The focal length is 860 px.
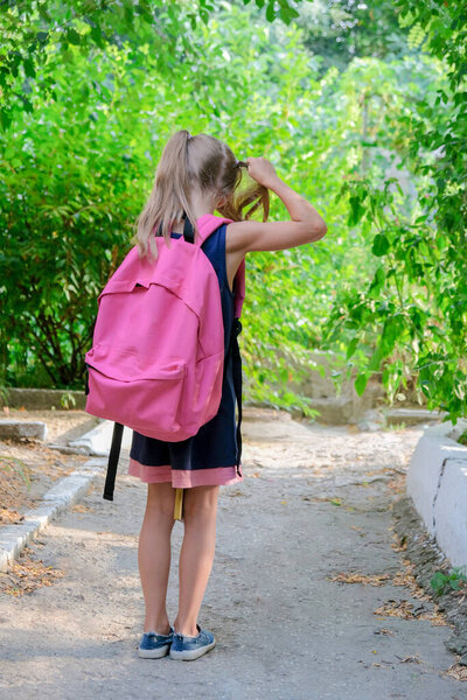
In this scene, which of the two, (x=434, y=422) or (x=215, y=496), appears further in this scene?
(x=434, y=422)

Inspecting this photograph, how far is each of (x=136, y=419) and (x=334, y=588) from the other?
5.04 feet

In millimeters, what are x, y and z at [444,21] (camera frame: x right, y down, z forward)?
(1010, -1575, 4102)

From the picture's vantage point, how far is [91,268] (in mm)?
7516

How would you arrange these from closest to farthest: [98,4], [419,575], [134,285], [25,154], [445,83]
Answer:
[134,285], [419,575], [98,4], [25,154], [445,83]

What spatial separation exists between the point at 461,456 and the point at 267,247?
6.40 ft

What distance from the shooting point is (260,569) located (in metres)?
3.78

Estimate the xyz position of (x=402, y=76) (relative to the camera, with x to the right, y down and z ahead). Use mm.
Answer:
(3625, -5883, 18391)

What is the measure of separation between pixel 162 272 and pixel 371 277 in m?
9.32

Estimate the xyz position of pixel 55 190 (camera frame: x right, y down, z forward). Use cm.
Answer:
(-153, -137, 735)

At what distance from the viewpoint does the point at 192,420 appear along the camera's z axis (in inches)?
96.4

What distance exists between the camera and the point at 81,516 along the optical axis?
4383 millimetres

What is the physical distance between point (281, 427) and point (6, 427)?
3584mm

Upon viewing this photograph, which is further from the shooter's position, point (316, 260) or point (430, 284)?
point (316, 260)

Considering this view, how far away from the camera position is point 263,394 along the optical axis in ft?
27.4

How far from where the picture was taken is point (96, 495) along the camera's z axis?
4.91 metres

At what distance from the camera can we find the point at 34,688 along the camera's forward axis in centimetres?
233

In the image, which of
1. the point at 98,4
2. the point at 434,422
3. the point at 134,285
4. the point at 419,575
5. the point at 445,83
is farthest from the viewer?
the point at 445,83

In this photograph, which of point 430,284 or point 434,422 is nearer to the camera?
point 430,284

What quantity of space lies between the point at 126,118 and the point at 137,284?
4.16 m

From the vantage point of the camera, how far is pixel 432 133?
431 cm

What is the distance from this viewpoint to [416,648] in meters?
2.83

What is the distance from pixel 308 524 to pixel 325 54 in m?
18.4
